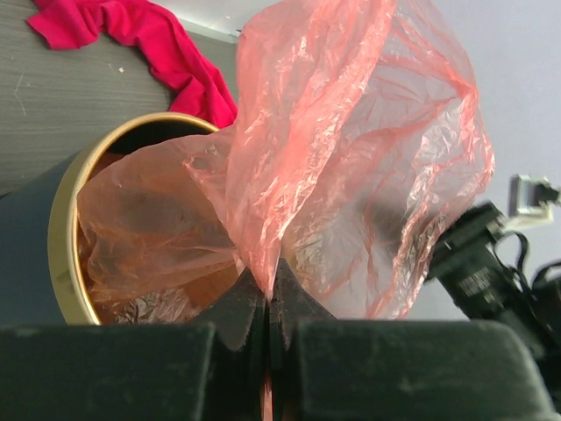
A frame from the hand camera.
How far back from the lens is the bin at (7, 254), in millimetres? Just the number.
292
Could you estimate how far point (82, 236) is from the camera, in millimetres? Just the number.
231
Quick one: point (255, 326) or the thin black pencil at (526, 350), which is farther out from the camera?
not in view
